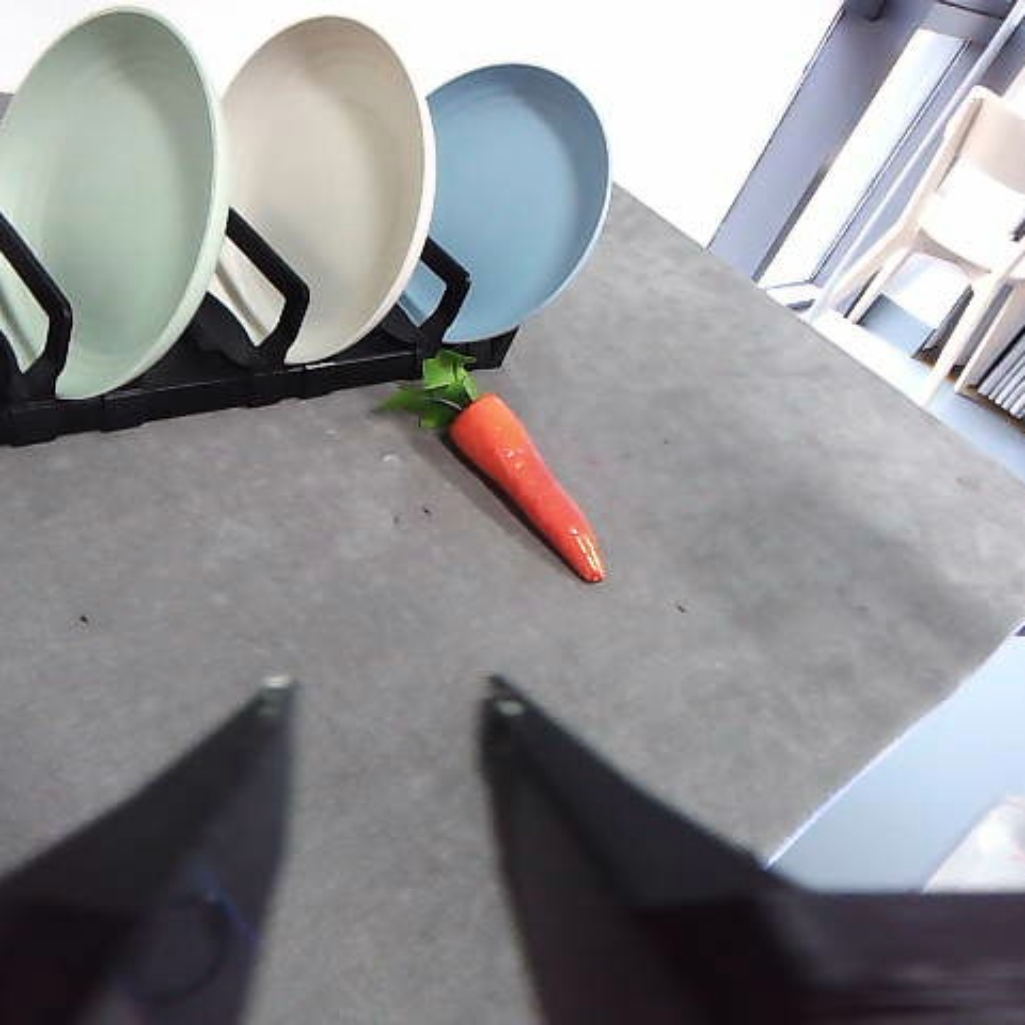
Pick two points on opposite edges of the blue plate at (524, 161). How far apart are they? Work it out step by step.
Physical size: about 18.5 cm
Edge pixels: (518, 64), (523, 321)
Size in pixels = sqrt((523 - 518)^2 + (321 - 64)^2) = 257 px
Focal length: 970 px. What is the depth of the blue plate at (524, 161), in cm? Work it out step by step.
Distance = focal length * physical size / size in pixels = 970 * 18.5 / 257 = 69.8 cm
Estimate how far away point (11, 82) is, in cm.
82.0
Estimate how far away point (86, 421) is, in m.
0.53
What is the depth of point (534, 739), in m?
0.11
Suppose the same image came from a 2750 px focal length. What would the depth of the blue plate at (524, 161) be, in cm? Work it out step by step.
Distance = focal length * physical size / size in pixels = 2750 * 18.5 / 257 = 198.0 cm
